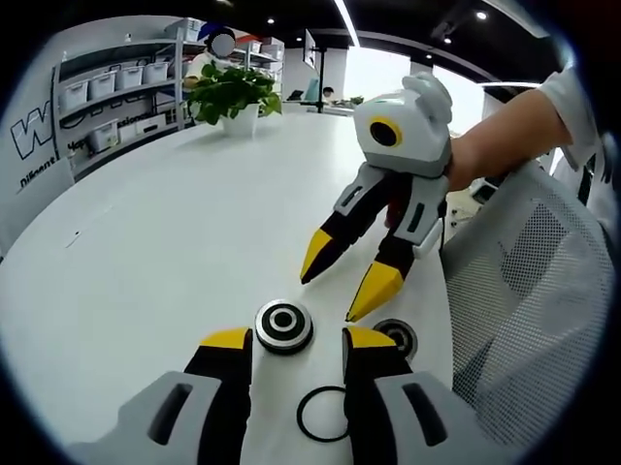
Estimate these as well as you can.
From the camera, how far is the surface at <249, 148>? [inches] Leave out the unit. 21.2
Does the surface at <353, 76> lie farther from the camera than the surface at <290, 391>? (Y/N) Y
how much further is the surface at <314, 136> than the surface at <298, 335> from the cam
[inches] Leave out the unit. 23.1
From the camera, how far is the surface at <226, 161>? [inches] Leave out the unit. 17.8
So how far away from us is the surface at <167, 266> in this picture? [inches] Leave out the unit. 7.4
